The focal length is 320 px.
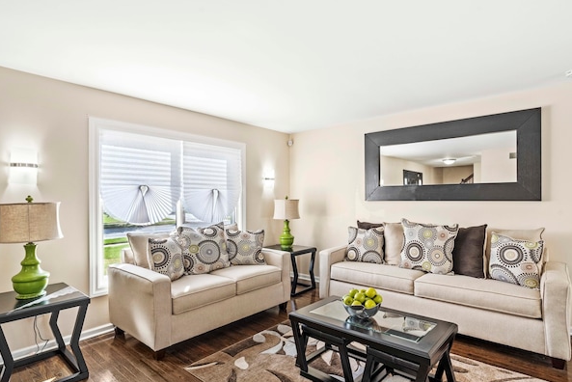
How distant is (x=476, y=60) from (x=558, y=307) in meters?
1.98

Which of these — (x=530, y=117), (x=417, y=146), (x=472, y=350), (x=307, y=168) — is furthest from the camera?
(x=307, y=168)

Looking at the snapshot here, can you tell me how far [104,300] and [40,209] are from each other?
1232mm

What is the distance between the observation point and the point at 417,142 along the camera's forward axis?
13.1ft

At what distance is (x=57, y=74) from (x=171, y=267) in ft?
6.39

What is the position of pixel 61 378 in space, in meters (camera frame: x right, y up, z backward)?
(-1.64, -1.37, -2.31)

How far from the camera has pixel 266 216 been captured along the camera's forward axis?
4.90m

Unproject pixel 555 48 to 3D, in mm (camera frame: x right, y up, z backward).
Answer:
(1971, 1041, -2383)

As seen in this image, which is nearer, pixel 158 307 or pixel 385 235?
pixel 158 307

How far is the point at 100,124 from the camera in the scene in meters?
3.14

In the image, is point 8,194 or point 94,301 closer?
point 8,194

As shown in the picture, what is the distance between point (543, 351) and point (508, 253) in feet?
2.68

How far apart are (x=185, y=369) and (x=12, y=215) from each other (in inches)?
66.2

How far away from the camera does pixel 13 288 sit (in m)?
2.39

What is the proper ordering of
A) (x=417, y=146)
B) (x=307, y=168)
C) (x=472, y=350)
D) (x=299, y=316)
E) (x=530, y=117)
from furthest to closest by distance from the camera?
(x=307, y=168)
(x=417, y=146)
(x=530, y=117)
(x=472, y=350)
(x=299, y=316)

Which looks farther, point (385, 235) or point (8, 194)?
point (385, 235)

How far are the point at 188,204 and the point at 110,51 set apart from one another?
1.95 meters

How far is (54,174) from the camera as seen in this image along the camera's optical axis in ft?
9.33

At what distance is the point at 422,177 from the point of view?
3.96 m

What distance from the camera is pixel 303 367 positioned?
2308mm

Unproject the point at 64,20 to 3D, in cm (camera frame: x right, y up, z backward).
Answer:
(-134, 103, -194)

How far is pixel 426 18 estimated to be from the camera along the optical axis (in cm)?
199

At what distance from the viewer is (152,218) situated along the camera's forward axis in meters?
3.53
